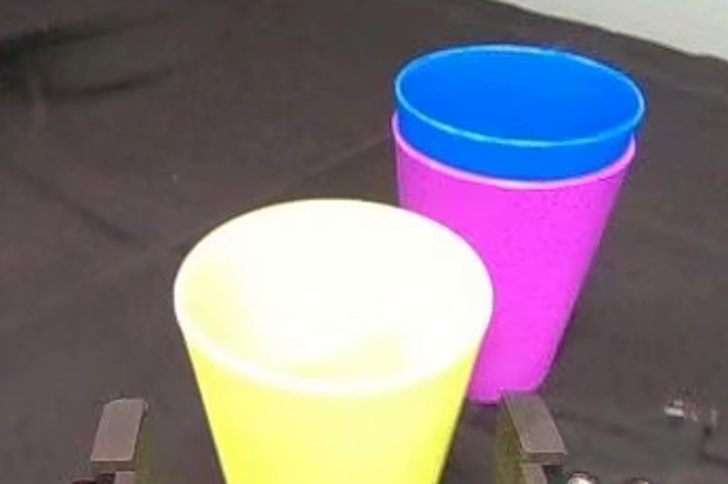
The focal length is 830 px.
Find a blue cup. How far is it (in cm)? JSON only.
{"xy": [524, 114], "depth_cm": 24.6}
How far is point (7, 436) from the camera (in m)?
0.248
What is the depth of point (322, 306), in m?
0.201
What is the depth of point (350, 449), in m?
0.151
